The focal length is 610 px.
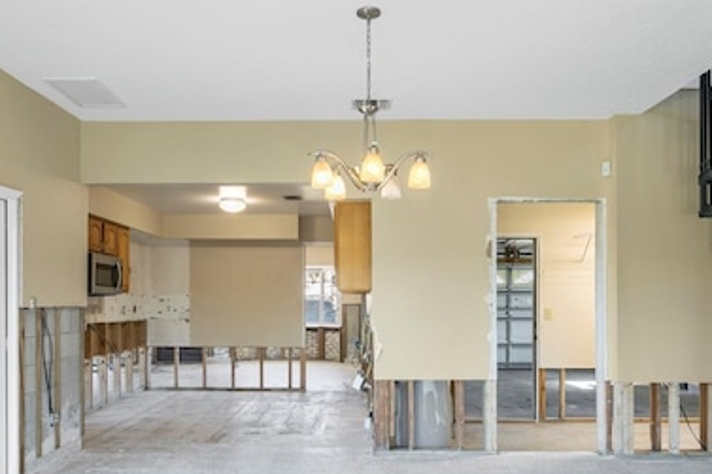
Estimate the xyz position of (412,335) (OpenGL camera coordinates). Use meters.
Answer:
(0.46, -0.81, -4.89)

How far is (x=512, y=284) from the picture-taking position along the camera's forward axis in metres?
11.8

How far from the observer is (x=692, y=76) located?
405 cm

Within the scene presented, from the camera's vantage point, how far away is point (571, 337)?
6.46 m

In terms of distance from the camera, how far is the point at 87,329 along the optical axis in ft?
21.3

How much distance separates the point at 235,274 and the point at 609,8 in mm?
6383

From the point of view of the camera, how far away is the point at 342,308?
1202 centimetres

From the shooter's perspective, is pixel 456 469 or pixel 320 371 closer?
pixel 456 469

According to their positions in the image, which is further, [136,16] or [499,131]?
[499,131]

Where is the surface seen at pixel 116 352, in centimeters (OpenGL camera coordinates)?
(-295, -143, -736)

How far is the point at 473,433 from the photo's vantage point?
5632 mm

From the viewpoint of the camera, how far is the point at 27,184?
4258 mm

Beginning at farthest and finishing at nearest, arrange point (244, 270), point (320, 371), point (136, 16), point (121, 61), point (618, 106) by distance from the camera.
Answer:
point (320, 371) → point (244, 270) → point (618, 106) → point (121, 61) → point (136, 16)

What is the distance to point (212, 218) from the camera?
26.4 ft

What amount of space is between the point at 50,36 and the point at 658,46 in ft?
11.3

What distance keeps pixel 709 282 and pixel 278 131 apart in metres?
3.63

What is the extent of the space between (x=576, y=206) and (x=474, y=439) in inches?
110

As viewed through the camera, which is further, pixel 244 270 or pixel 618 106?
pixel 244 270

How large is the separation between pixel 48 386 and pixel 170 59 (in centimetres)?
260

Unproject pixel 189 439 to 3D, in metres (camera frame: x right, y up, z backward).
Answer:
(-1.49, -1.81, -5.28)

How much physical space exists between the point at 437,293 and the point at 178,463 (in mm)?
2410

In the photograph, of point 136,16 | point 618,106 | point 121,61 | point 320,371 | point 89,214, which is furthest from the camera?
point 320,371

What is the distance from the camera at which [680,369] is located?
469 cm
